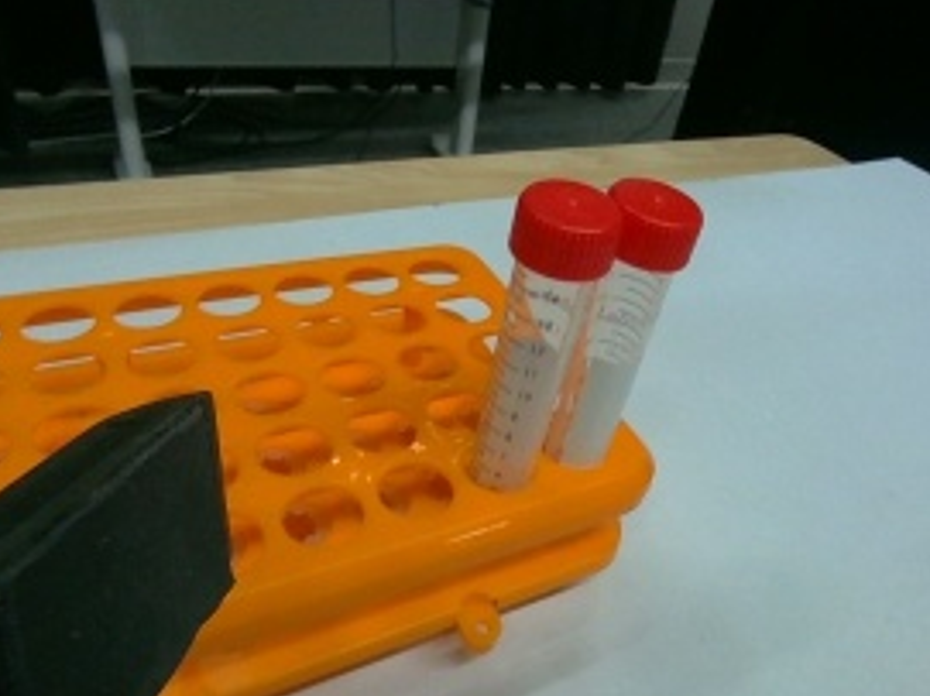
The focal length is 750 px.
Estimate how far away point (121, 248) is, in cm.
31.6
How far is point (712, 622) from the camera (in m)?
0.221
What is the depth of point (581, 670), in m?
0.201
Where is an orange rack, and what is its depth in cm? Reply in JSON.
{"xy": [334, 348], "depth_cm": 21.5}
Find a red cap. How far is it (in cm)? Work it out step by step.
Location: (564, 214)
Edges: (517, 217), (617, 242)
Apparent size = √((617 − 517)² + (242 − 217)²) = 103 px
Real size ≈ 1.9 cm
Distance = focal length × real size / apparent size = 750 × 1.9 / 103 = 13.8 cm
